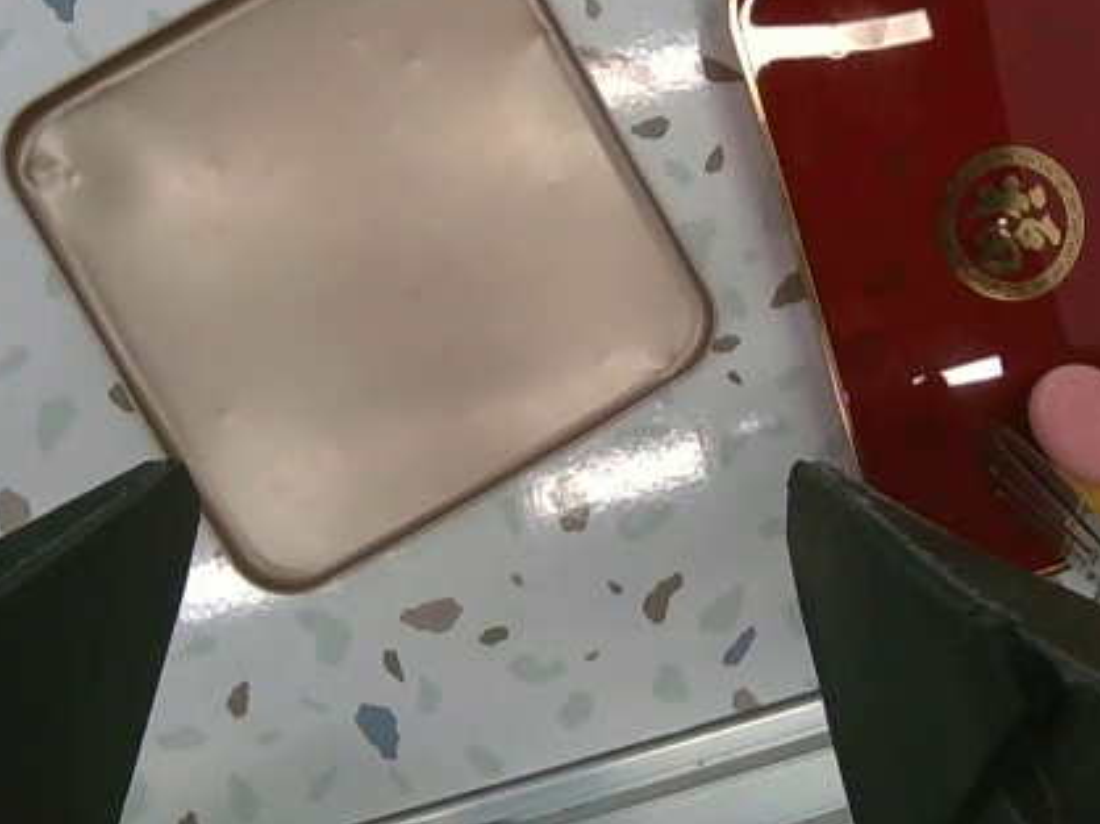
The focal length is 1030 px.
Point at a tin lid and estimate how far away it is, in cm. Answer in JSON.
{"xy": [356, 238], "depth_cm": 34.7}
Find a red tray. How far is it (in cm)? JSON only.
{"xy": [972, 67], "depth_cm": 36.4}
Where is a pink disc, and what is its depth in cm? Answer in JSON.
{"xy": [1088, 422], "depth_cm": 35.2}
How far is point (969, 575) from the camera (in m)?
0.097
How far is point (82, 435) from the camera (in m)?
0.343
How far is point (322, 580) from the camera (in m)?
0.349
